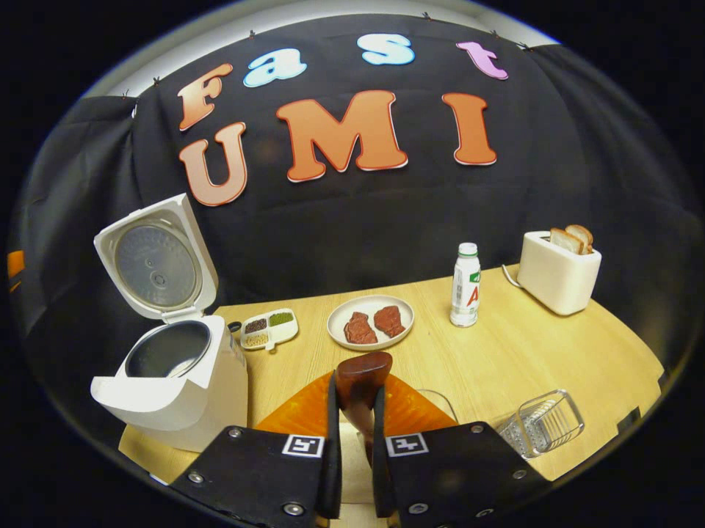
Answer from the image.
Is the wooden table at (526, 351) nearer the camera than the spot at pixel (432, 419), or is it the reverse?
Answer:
In this photo, of the wooden table at (526, 351) and the spot at pixel (432, 419), the one closer to the camera is the spot at pixel (432, 419).
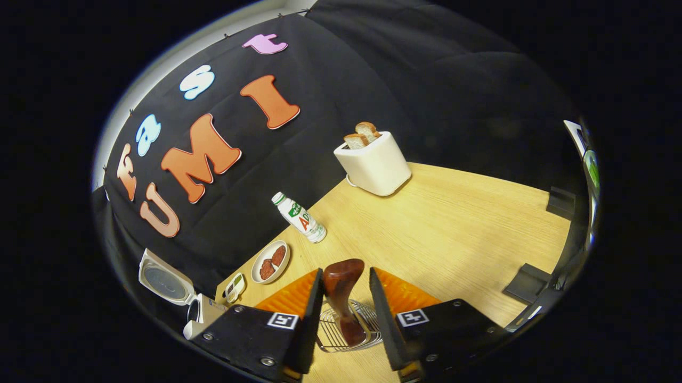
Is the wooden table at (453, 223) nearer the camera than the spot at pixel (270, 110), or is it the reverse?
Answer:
In this photo, of the wooden table at (453, 223) and the spot at pixel (270, 110), the one closer to the camera is the wooden table at (453, 223).
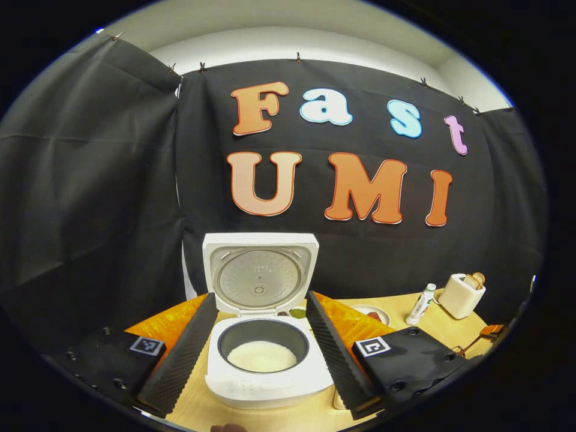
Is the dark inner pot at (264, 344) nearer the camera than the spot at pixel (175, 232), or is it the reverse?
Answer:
In this photo, of the dark inner pot at (264, 344) and the spot at pixel (175, 232), the one closer to the camera is the dark inner pot at (264, 344).
